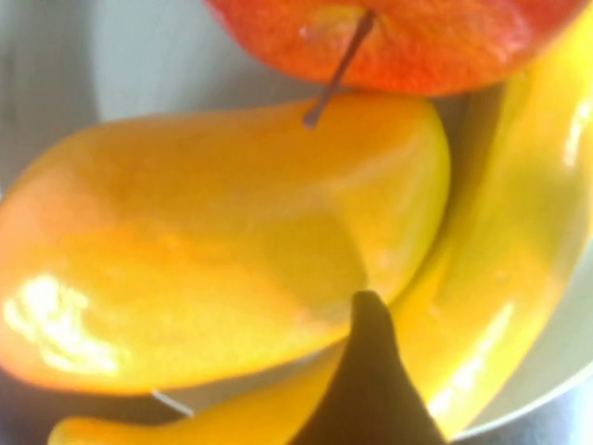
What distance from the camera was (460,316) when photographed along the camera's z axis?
0.139m

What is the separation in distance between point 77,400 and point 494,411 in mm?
161

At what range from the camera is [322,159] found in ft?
0.415

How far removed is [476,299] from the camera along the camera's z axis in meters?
0.138

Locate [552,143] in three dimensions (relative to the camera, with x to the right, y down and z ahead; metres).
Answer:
(0.059, -0.021, 0.129)

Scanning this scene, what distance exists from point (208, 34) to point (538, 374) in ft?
0.458

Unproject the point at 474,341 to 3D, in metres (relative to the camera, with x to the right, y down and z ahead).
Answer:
(0.044, 0.026, 0.139)

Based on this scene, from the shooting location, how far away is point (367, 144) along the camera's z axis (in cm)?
12.9

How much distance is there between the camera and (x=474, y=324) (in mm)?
139

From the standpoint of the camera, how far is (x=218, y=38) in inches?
7.00

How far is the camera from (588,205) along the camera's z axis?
0.434 feet

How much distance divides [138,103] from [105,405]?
121 millimetres

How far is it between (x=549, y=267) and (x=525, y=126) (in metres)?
0.034

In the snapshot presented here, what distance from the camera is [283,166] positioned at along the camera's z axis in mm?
125

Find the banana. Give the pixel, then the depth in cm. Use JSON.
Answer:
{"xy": [500, 279], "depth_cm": 13.6}

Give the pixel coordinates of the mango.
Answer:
(214,251)
